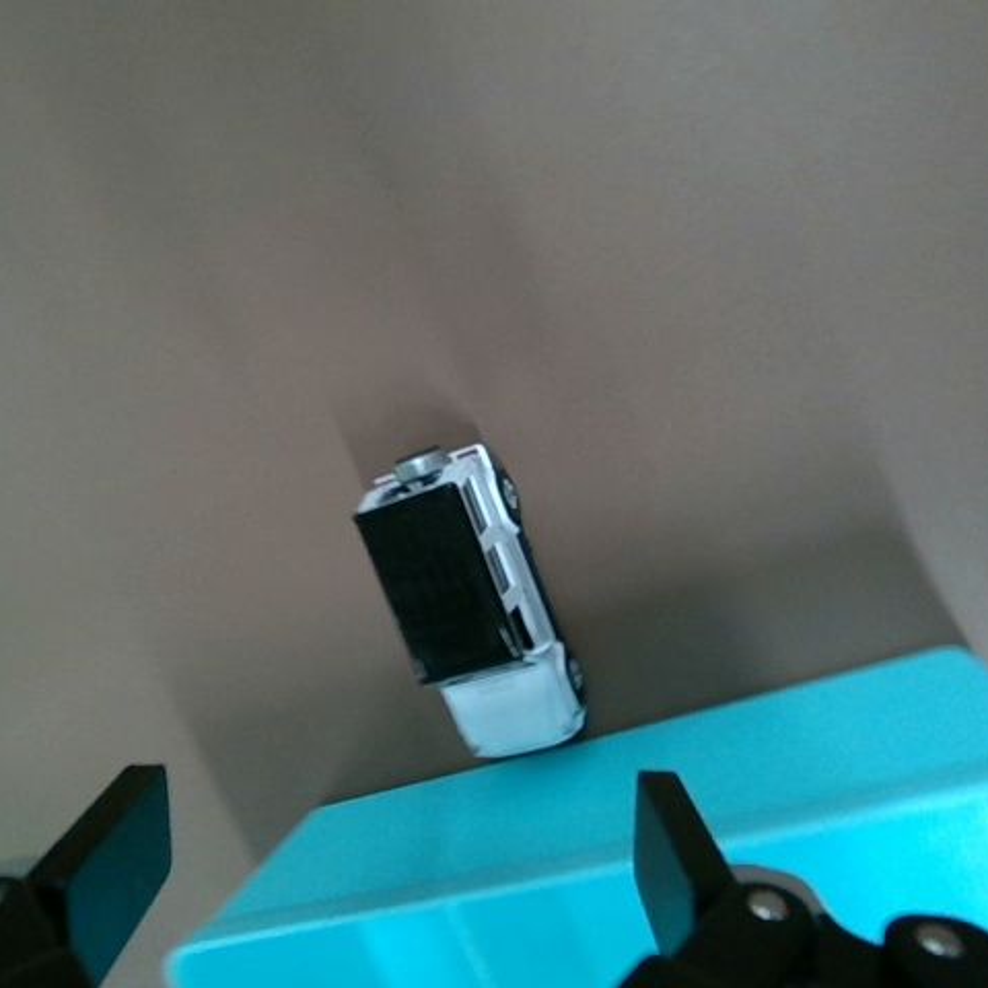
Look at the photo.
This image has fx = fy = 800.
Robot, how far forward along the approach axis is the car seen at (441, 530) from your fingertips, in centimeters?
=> 10.2cm
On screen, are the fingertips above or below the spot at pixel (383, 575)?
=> Below
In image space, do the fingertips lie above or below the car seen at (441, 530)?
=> Below
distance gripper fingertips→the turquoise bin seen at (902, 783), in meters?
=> 0.128m
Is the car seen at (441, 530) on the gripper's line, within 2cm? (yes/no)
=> No
